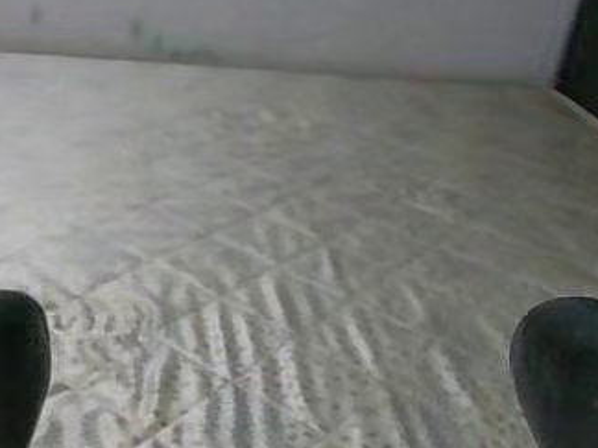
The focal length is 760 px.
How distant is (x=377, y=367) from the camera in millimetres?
696

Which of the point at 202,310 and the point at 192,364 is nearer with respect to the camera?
the point at 192,364

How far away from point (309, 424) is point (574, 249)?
511mm

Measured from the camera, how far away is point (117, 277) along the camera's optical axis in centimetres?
76.4

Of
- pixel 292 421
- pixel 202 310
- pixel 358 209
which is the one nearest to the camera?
pixel 292 421

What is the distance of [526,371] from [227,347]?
0.60 m

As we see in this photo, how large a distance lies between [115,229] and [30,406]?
78.1 cm

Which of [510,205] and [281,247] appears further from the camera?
[510,205]

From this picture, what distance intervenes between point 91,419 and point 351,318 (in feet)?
0.95

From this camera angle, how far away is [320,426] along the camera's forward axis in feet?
2.01

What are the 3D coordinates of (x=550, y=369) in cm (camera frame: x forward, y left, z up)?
(9.4, -3.1, -1.8)

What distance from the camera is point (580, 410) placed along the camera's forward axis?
0.09m

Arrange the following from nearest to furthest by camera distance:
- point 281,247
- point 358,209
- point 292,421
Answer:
point 292,421 → point 281,247 → point 358,209

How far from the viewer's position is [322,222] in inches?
37.05

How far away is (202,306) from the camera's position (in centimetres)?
73.9

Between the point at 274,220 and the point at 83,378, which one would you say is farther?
the point at 274,220

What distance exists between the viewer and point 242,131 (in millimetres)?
1170

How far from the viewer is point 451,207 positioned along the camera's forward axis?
1034mm

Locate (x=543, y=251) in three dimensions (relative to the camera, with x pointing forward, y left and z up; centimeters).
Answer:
(95.6, -30.1, -3.6)

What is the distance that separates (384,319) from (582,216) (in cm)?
43.9

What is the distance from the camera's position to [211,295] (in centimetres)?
76.2

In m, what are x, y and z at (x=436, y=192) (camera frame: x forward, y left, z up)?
(1.071, -0.189, 0.041)

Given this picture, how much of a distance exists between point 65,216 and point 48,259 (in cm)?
9.7
